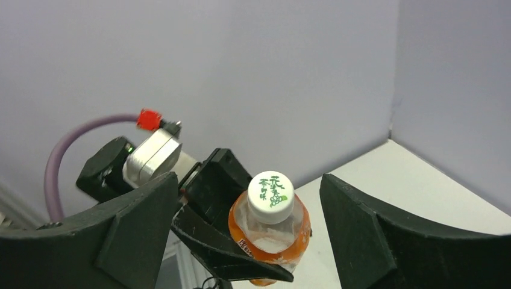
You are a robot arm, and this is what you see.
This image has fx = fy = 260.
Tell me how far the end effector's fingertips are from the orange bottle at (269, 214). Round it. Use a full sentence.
The straight-line distance between the gripper tips and the orange bottle at (269, 214) is 0.03 meters.

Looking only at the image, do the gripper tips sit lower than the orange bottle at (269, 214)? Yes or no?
No.

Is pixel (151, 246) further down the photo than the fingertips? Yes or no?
Yes.

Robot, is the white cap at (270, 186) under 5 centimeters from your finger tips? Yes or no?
yes

